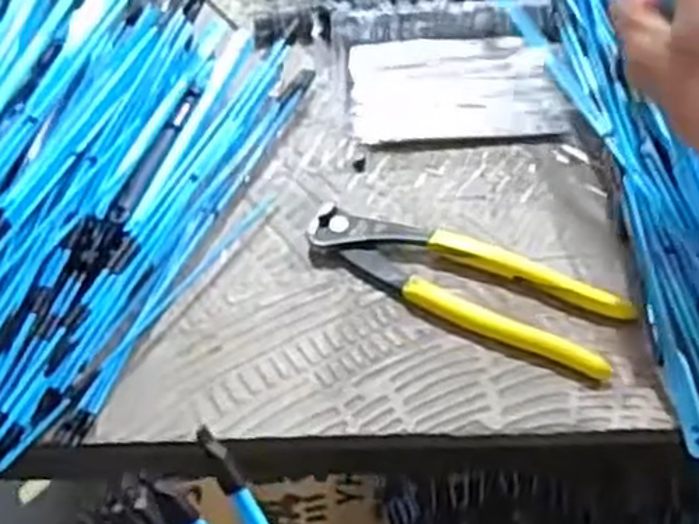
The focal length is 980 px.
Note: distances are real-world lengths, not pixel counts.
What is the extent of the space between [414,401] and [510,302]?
7.2 cm

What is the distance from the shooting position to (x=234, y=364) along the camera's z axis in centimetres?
48.2

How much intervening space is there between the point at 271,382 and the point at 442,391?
0.082 metres

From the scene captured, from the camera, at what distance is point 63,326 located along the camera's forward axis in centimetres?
47.0

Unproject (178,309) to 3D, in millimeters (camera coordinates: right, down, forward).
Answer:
(-88, 24, 503)

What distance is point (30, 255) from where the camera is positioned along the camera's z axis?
1.522ft

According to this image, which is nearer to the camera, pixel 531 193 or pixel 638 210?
pixel 638 210

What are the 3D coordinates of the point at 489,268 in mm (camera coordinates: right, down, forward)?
(71, 4, 496)

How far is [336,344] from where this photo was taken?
0.487m

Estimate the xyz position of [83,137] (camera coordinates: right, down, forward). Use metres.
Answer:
(-0.135, -0.063, 0.498)

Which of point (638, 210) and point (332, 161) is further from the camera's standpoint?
point (332, 161)

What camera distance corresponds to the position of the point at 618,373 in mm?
463

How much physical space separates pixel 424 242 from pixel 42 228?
19.0 centimetres

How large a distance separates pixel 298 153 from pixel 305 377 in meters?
0.149

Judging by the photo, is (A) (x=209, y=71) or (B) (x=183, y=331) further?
(A) (x=209, y=71)

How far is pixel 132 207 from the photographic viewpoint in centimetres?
51.3

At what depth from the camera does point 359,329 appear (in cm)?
49.1

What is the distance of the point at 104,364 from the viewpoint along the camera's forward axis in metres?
0.475

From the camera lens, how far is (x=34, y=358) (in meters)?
0.456

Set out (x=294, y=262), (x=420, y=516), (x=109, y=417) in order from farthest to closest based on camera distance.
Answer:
1. (x=420, y=516)
2. (x=294, y=262)
3. (x=109, y=417)

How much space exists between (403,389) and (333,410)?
0.035 meters

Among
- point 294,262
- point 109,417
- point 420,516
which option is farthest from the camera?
point 420,516

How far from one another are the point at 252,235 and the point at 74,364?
11.9 cm
